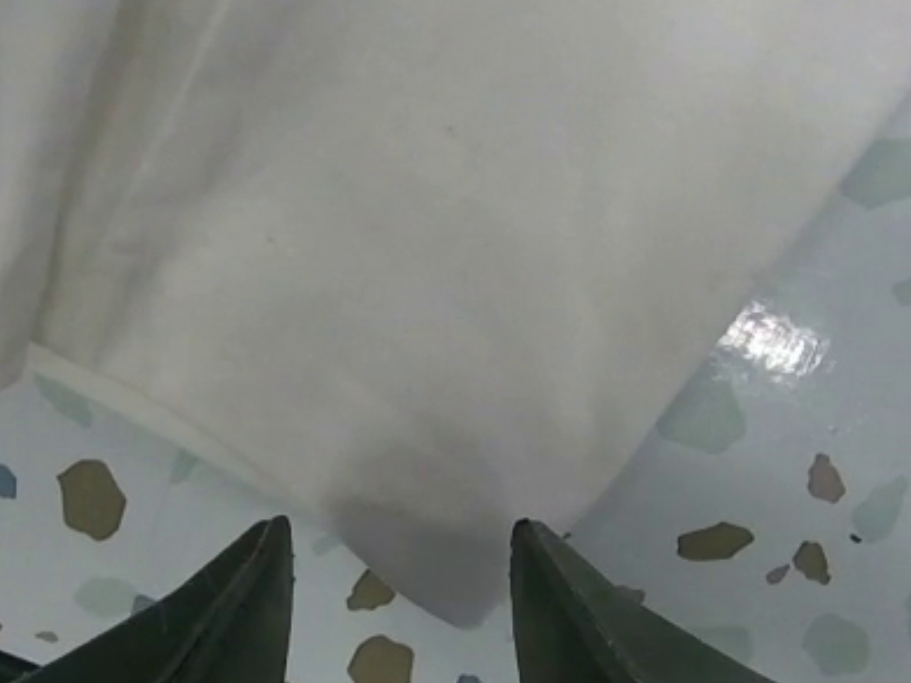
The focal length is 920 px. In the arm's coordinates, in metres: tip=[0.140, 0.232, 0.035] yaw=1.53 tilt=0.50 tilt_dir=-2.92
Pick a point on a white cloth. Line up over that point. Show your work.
White cloth: at (427, 162)
Going straight down, the gripper lands at: (420, 473)
Gap right in the image ~ 0.002 m
Gap up in the image ~ 0.057 m
Image right, in the arm's axes = (cos(yaw), sin(yaw)) = (cos(1.53), sin(1.53)) = (0.041, 0.999)
Image up, in the arm's axes = (-sin(yaw), cos(yaw)) = (-0.999, 0.041)
Move = gap right * image right + gap up * image up = 0.002 * (0.041, 0.999) + 0.057 * (-0.999, 0.041) = (-0.057, 0.004) m
Target = tip + move = (0.140, 0.232) + (-0.057, 0.004) = (0.083, 0.236) m
Length of the move = sqrt((-0.057)**2 + 0.004**2) = 0.057 m
Lined up already (within 0.02 m)? 0.057 >= 0.02, so no
